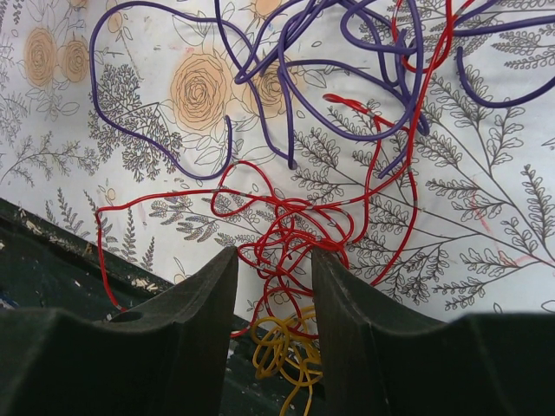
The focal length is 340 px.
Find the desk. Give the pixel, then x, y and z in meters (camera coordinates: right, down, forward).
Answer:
[520, 173], at (0.083, -0.013, 0.116)

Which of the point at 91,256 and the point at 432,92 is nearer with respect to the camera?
the point at 432,92

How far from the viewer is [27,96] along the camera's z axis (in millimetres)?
246

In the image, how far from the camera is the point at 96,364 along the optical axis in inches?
1.65

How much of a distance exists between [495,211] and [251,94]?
0.372 ft

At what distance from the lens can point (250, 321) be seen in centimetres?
17.4

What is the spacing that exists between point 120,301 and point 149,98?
133 millimetres

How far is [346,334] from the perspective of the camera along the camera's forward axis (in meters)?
0.078

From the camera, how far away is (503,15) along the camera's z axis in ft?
0.373

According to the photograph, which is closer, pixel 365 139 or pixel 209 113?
pixel 365 139

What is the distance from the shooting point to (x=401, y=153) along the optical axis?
132mm

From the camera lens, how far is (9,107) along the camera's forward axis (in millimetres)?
259

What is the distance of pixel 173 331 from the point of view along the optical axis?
0.062 m

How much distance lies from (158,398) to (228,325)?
6.1cm

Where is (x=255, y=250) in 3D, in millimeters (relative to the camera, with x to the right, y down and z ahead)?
(-11, 19, 168)

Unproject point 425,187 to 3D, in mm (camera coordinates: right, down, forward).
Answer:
(57, -9, 130)

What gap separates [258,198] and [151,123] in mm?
81

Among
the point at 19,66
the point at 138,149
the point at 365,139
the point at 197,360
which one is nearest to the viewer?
the point at 197,360
